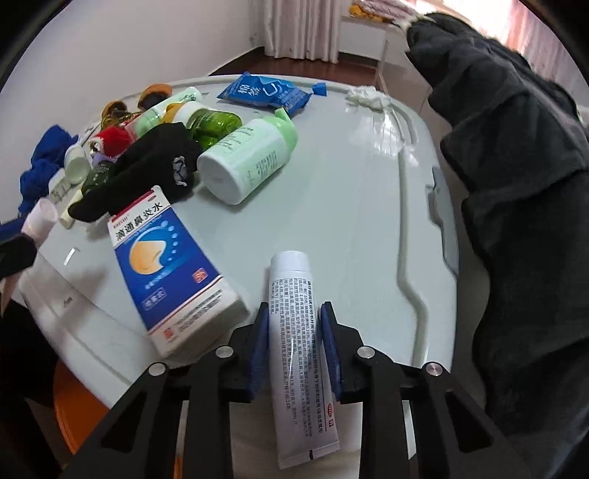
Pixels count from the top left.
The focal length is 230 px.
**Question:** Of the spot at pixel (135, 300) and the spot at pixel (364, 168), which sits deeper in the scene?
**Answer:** spot at pixel (364, 168)

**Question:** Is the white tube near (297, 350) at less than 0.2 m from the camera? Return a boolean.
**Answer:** True

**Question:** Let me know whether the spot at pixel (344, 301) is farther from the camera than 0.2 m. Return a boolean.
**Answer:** False

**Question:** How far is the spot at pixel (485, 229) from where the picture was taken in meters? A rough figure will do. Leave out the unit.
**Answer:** 0.15

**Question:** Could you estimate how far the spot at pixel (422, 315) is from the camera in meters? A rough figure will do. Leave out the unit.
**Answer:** 0.13

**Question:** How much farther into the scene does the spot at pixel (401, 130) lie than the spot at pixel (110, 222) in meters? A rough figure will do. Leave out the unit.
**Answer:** 0.10

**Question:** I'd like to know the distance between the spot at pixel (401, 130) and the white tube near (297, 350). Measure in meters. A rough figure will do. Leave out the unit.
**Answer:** 0.27

